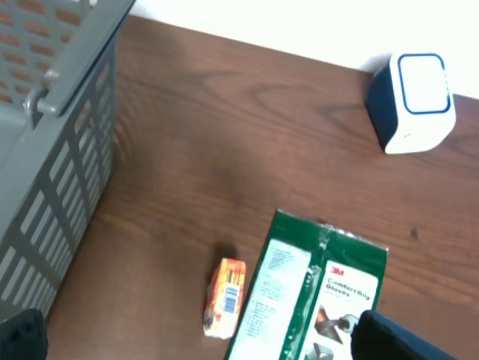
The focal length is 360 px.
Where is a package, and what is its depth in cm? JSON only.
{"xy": [224, 292], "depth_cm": 36.4}
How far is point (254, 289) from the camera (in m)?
0.412
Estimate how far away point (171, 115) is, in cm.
50.5
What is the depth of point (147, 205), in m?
0.447
